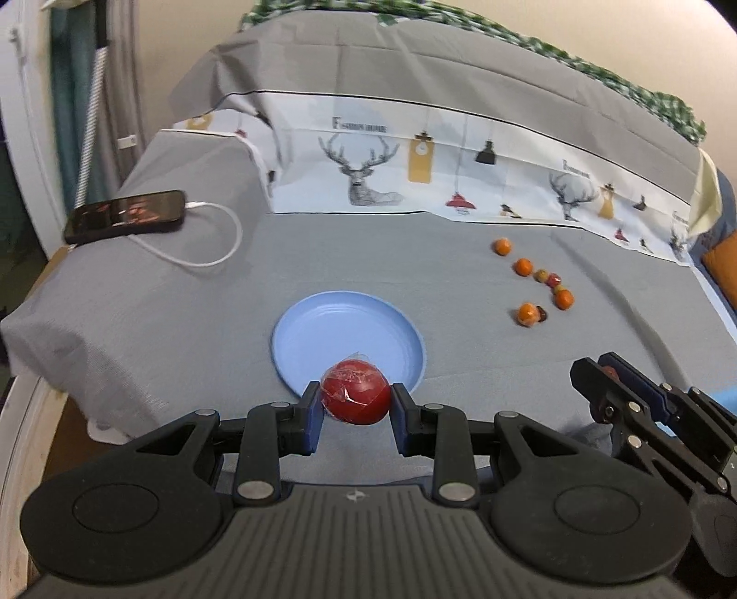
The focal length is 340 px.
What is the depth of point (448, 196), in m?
0.788
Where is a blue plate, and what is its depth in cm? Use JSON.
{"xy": [326, 327], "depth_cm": 47.3}
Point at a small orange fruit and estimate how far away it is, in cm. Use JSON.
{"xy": [523, 267], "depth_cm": 62.9}
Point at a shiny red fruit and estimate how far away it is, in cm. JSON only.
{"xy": [357, 396], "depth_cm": 13.3}
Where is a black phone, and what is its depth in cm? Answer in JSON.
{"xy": [149, 213], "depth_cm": 33.5}
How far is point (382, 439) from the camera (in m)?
0.377
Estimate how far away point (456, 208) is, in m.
0.771
